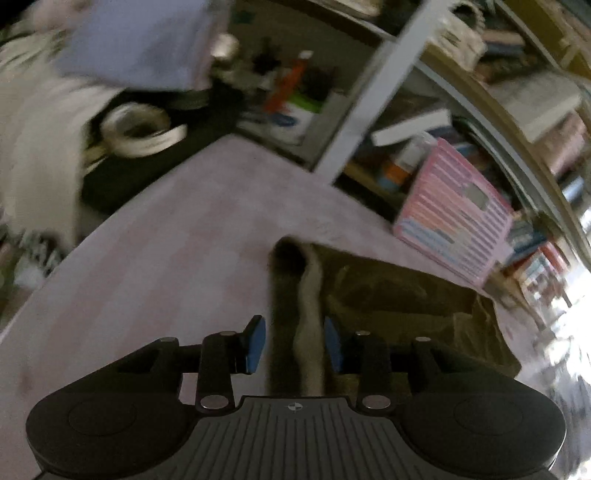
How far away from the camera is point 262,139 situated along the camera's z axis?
51.9 centimetres

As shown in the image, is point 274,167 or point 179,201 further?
point 274,167

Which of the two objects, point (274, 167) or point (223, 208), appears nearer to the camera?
point (223, 208)

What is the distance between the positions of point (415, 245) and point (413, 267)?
0.08 m

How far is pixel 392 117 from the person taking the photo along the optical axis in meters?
0.44

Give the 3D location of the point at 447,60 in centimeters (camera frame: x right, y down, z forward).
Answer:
(26.1, -33.6, 33.7)

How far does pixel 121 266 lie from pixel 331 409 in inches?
7.85

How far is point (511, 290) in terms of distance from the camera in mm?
626

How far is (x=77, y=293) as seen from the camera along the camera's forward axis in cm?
15.3

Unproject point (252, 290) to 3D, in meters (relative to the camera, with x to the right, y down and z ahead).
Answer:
(-0.039, 0.032, 0.242)

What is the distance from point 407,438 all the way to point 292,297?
21.5 cm

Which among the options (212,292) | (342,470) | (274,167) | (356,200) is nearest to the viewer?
(342,470)

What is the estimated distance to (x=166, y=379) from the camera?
0.218ft

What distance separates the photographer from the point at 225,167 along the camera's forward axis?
1.188ft

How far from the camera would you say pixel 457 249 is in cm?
51.4

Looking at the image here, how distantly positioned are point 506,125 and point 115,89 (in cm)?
64.7

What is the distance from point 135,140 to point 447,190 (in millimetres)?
520

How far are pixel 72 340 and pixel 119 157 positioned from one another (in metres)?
0.20

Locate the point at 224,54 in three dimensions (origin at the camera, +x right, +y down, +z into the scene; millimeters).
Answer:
(-134, -376, 406)

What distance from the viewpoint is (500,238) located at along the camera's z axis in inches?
20.86

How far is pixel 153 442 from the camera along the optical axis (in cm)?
4.2

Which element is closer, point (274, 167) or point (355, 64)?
point (274, 167)

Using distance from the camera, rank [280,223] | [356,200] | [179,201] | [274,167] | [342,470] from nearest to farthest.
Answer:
[342,470] → [179,201] → [280,223] → [274,167] → [356,200]
